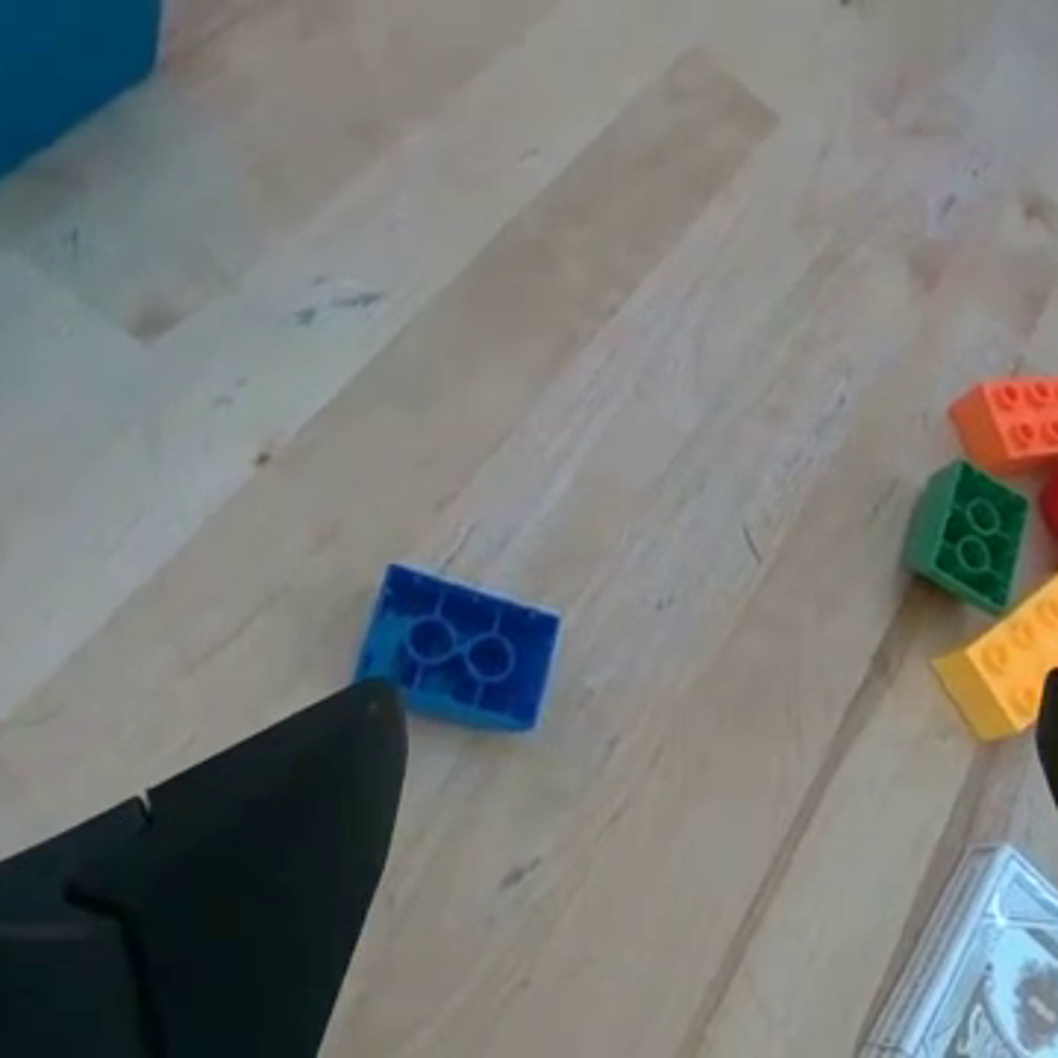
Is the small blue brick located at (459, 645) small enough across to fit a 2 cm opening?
No

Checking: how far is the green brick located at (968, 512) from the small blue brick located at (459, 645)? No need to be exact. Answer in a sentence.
From the green brick located at (968, 512) to the small blue brick located at (459, 645) it is 18 cm.

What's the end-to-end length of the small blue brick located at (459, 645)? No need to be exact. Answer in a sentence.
In the real world, the longest dimension of the small blue brick located at (459, 645) is about 5 cm.

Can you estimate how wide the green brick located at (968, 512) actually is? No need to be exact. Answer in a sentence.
The width of the green brick located at (968, 512) is 4 cm.

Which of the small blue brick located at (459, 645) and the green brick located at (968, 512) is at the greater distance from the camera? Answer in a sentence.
From the camera's viewpoint, the farther of the small blue brick located at (459, 645) and the green brick located at (968, 512) is the green brick.

